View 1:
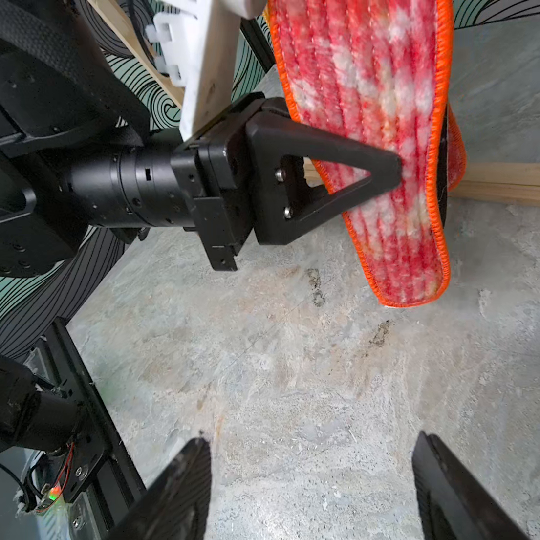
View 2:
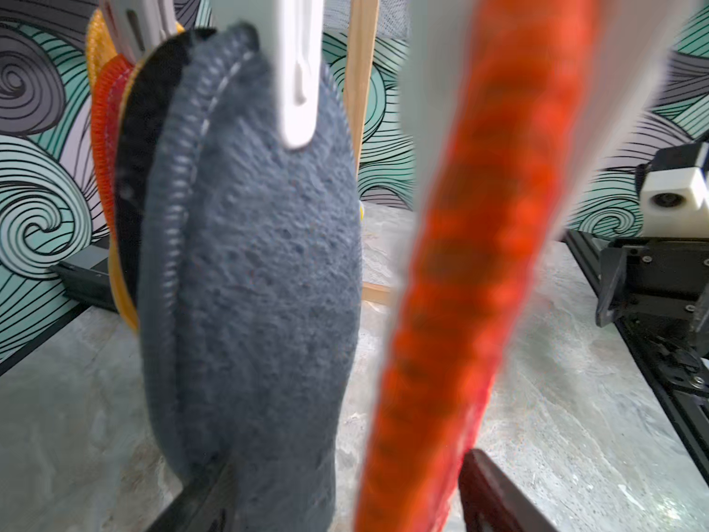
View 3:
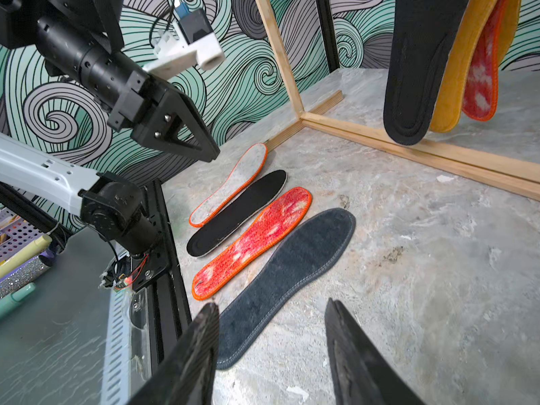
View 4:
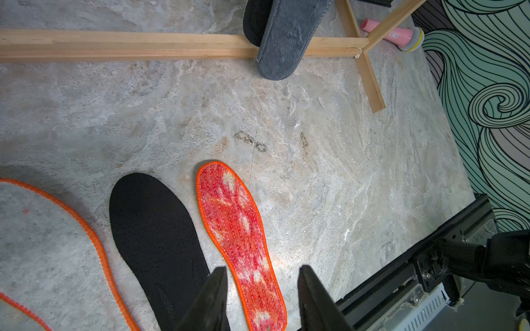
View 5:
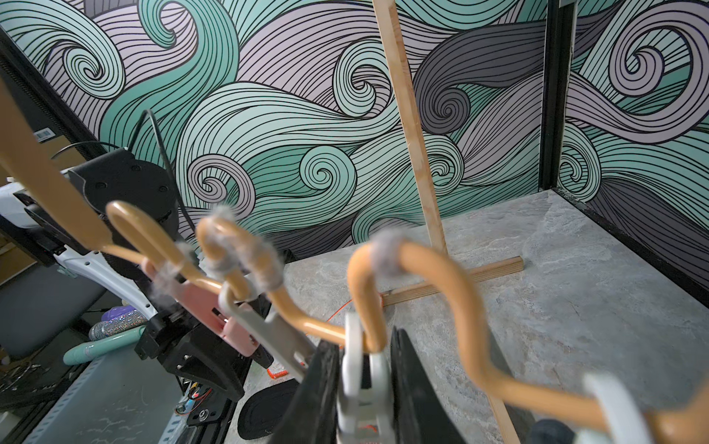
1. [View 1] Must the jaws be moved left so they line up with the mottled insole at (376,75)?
No.
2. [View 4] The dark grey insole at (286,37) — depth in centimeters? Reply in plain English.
24.0 cm from the camera.
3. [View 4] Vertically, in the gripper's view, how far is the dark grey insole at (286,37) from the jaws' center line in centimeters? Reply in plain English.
Should be 12.2 cm up.
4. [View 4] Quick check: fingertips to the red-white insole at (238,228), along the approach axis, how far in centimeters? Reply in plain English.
13.2 cm ahead.
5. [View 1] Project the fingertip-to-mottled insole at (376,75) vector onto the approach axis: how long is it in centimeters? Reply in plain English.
Estimated 11.1 cm.
